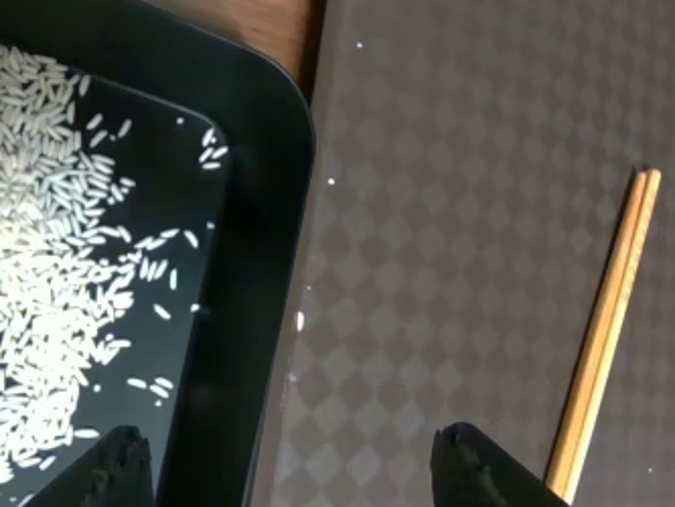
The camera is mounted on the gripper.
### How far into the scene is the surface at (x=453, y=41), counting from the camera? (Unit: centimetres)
28.1 cm

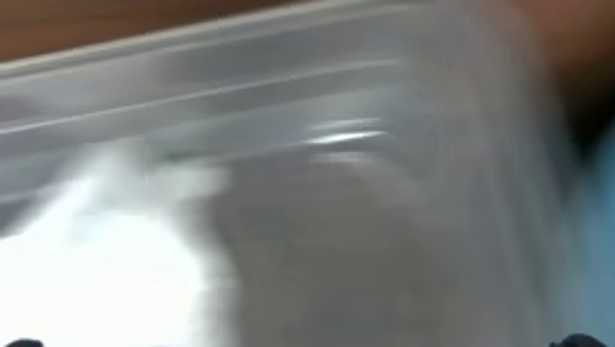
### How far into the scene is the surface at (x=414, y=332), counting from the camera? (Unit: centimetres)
24.8 cm

